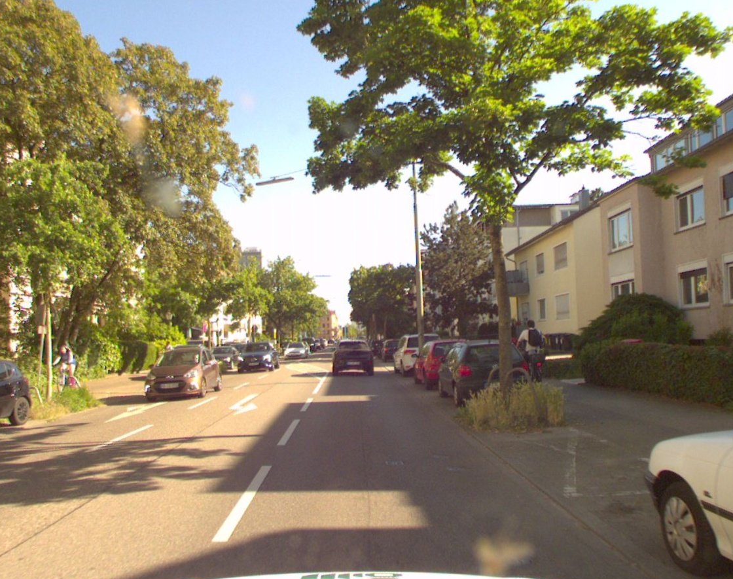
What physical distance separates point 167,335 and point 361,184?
118ft

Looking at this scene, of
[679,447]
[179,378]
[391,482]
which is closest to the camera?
[679,447]

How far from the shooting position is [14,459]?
29.2 feet

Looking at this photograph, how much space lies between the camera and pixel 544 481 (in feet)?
21.7

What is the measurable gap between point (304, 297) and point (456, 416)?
63.5 metres

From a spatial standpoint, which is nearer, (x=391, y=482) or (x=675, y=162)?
(x=391, y=482)

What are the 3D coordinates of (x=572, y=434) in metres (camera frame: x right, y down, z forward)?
(3.03, 2.14, 9.42)

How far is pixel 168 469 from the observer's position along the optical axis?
7.48m

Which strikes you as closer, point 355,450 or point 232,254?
point 355,450

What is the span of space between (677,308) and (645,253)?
285 centimetres

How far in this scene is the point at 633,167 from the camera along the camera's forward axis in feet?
32.7

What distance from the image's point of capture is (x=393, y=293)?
5026cm

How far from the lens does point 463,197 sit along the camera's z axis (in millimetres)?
10628

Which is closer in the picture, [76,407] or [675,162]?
[675,162]

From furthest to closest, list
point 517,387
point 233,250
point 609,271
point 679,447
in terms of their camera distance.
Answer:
point 609,271 > point 233,250 > point 517,387 > point 679,447

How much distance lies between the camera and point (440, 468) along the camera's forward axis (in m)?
7.45

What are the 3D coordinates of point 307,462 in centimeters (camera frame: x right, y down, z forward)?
(-76, 215, 780)

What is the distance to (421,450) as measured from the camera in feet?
28.4

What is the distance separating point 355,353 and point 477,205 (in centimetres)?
1566

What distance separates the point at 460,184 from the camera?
1061 centimetres

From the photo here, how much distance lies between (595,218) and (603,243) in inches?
292

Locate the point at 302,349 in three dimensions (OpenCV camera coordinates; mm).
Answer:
(-5480, 5018, 53184)

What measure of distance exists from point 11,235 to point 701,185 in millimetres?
23617
